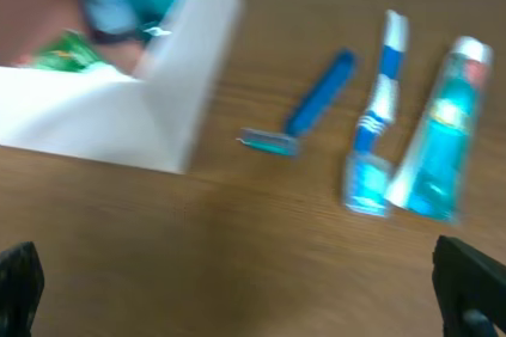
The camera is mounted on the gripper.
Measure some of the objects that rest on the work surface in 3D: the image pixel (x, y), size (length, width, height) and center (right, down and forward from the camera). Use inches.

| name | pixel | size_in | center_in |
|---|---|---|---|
| teal toothpaste tube | [427, 182] | [6.2, 1.4, 0.9] | [5.2, -1.5, 10.4] |

